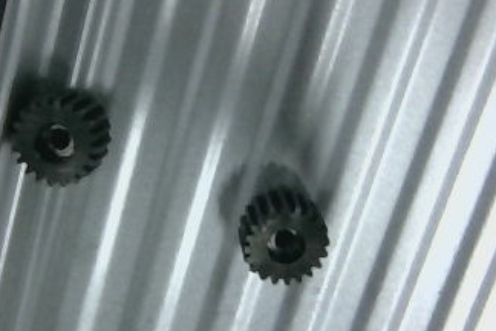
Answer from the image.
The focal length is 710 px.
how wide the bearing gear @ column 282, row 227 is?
2.1 cm
